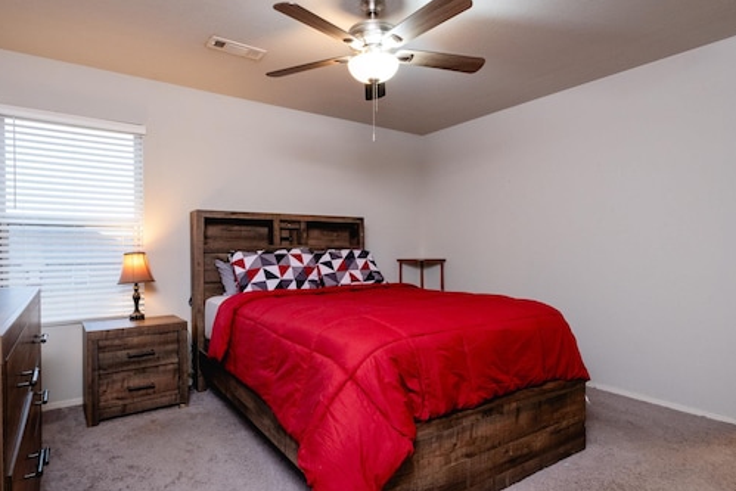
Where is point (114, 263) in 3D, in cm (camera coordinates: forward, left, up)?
(305, 188, -13)

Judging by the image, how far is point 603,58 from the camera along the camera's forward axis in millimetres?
2998

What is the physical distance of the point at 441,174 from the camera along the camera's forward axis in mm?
4701

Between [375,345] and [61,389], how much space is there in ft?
8.29

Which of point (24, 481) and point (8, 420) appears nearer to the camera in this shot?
point (8, 420)

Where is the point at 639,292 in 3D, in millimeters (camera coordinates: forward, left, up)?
(3183, -1944, -339)

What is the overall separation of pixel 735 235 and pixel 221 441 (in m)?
3.33

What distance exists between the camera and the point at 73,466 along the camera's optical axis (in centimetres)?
206

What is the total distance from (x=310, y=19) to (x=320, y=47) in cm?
93

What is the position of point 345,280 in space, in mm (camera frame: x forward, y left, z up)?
(3574, 194, -297)

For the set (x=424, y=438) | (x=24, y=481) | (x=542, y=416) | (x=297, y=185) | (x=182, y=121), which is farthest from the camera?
(x=297, y=185)

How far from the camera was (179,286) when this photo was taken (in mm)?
3326

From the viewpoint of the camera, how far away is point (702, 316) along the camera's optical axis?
2887mm

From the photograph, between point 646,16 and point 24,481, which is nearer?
point 24,481

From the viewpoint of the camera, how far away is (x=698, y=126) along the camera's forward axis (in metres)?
2.89

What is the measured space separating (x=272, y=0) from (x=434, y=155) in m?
2.89

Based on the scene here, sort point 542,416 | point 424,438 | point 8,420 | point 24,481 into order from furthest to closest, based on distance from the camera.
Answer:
1. point 542,416
2. point 424,438
3. point 24,481
4. point 8,420

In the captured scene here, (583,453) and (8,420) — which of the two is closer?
(8,420)

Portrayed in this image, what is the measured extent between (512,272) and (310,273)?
1.87m

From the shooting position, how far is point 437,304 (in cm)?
244

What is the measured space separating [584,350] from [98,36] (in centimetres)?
409

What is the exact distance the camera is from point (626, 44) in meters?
2.80

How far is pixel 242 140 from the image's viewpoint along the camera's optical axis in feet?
12.1
